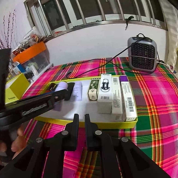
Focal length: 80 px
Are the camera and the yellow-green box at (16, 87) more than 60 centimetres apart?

No

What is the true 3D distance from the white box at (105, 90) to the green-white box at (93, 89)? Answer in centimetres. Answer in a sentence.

The real-world distance between the white box at (105, 90) and the green-white box at (93, 89) is approximately 3.8 centimetres.

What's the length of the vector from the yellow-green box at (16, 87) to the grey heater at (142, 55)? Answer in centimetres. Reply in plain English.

Straight-line distance, the yellow-green box at (16, 87) to the grey heater at (142, 55): 60.5 centimetres.

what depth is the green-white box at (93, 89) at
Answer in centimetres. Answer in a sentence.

The range from the camera to the green-white box at (93, 89) is 21.6 centimetres.

